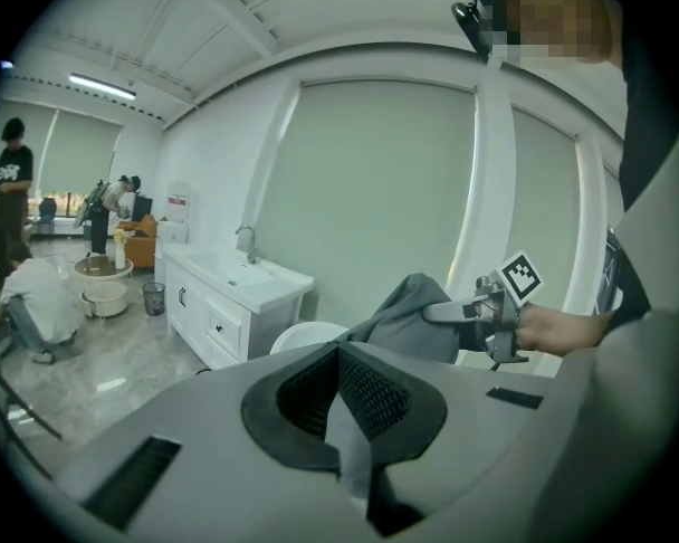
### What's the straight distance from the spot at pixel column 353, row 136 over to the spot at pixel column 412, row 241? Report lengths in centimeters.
93.4

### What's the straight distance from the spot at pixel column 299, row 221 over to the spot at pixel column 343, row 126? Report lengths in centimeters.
87.7

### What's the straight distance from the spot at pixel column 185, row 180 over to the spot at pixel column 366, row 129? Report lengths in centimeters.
242.7

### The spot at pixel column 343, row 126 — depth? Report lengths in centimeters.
110.5

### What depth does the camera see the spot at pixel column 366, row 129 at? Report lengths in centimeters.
105.4

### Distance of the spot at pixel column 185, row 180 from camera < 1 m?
Nope.

